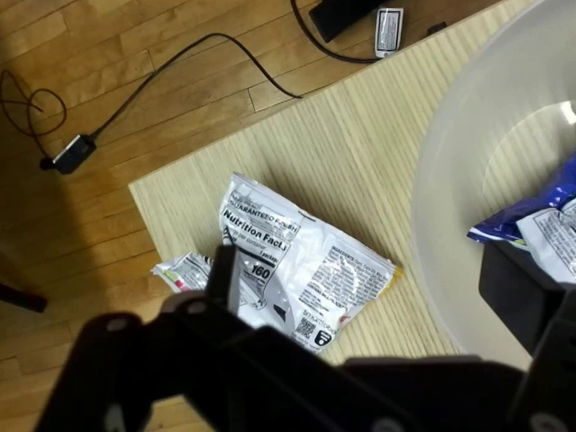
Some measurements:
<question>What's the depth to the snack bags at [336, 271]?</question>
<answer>11.0 in.</answer>
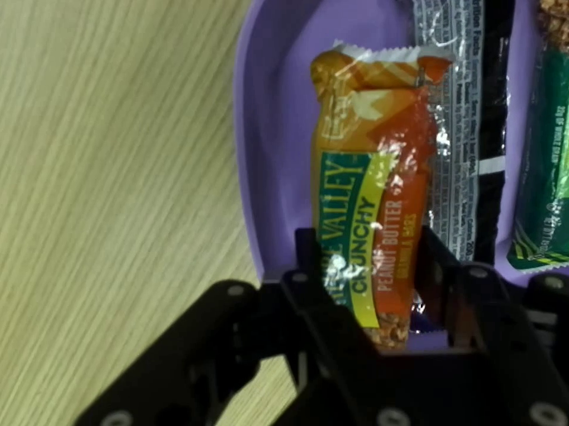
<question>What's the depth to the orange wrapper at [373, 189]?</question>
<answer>5.6 in.</answer>
